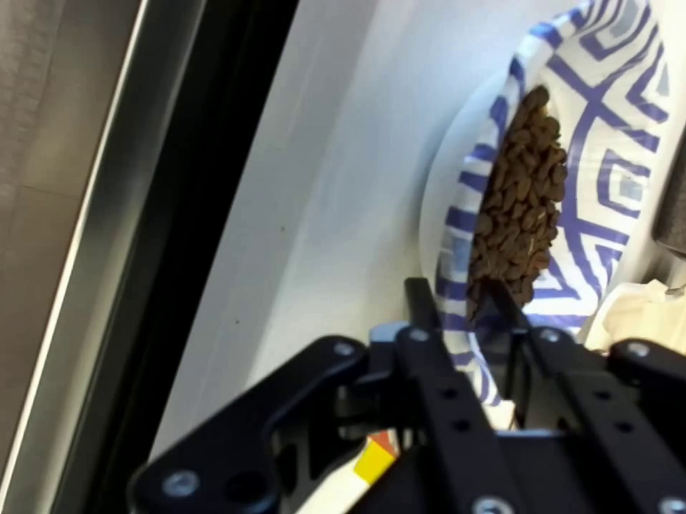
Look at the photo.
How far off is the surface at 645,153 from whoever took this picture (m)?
0.210
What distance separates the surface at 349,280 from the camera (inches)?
7.0
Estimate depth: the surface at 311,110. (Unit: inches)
5.9
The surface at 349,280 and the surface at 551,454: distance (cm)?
9.7
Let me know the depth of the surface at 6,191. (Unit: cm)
80.4
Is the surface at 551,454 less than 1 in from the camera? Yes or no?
No.
